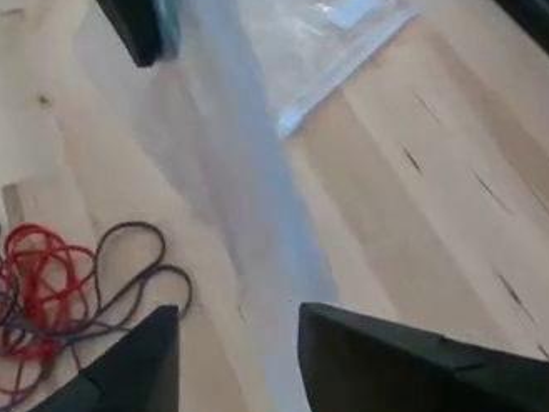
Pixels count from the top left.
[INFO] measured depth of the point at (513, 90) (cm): 37
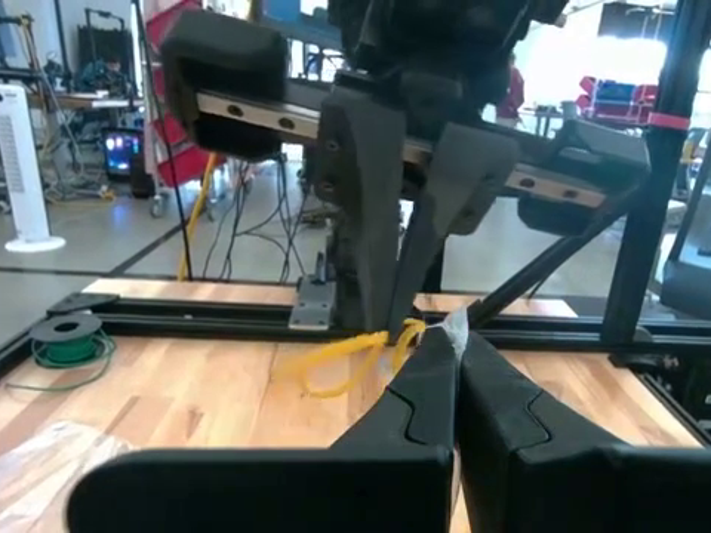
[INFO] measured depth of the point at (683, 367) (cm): 63
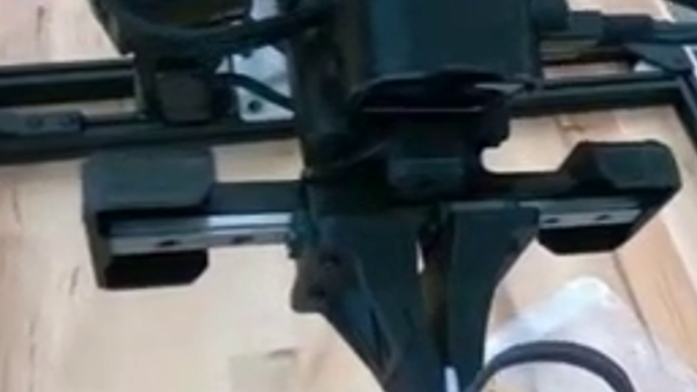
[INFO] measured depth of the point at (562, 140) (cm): 65
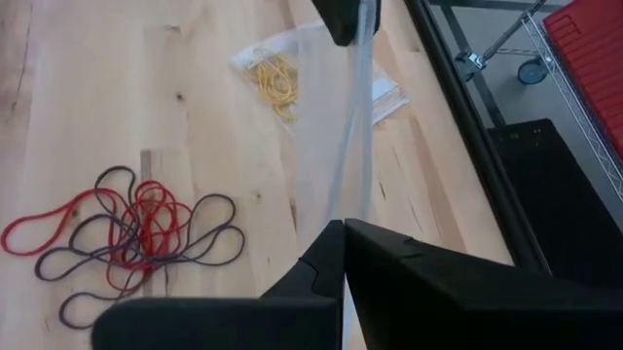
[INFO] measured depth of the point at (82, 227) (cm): 26
